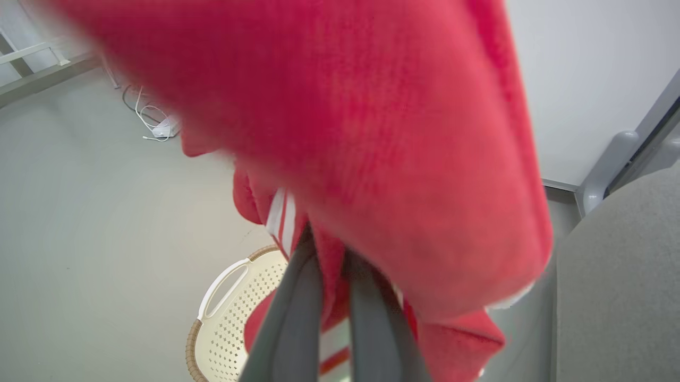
Quick one: depth of the basket seen at 228,313?
A. 42.9 centimetres B. 28.3 centimetres

A

closest to cam between the spot at pixel 549,300 and the spot at pixel 589,318?
A. the spot at pixel 589,318 B. the spot at pixel 549,300

A

Estimate how far from the lens the spot at pixel 103,252 is.
A. 68.4 centimetres B. 34.3 centimetres

A

